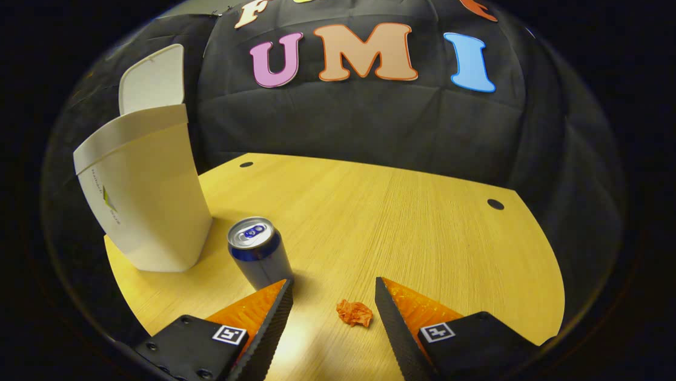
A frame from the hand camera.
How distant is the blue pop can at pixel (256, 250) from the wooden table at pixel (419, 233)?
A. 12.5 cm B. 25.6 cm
B
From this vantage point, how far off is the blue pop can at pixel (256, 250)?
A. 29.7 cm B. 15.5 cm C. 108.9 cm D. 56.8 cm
B
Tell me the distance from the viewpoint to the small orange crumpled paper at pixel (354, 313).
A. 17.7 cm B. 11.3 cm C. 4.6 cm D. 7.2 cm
A
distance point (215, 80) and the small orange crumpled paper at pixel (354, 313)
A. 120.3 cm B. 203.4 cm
A
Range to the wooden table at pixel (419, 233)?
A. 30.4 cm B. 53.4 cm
A
